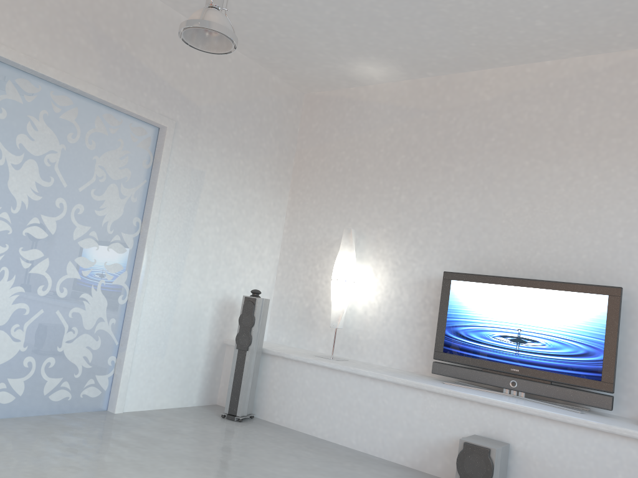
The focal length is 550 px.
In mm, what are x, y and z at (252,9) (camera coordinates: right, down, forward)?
(-565, -1941, 4658)

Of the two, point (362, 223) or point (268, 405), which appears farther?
point (362, 223)

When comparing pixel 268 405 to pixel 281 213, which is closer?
pixel 268 405

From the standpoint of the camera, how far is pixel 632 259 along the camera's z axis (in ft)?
13.6

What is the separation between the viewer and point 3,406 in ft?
13.0

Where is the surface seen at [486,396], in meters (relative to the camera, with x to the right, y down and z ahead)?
(1.22, 1.15, 4.04)

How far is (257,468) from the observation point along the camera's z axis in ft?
12.0

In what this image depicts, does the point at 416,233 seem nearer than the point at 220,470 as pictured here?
No

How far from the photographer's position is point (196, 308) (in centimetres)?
524

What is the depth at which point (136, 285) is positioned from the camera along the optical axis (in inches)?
185

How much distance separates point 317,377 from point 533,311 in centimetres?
190

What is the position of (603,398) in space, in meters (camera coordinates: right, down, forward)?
(2.00, 1.12, 3.89)

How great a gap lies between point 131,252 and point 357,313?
2206 millimetres

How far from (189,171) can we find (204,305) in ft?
4.24

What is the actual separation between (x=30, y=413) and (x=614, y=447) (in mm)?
4060

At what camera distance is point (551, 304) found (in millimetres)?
4203

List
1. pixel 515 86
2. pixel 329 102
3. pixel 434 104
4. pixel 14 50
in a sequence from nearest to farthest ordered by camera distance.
pixel 14 50 < pixel 515 86 < pixel 434 104 < pixel 329 102

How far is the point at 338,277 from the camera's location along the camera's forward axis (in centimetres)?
518

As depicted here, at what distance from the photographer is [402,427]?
4341mm

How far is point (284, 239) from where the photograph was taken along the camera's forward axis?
20.3ft

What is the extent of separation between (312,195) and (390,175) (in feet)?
3.15

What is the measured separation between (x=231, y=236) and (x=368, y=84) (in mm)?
2164

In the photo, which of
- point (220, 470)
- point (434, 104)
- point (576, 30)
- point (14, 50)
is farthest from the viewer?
point (434, 104)
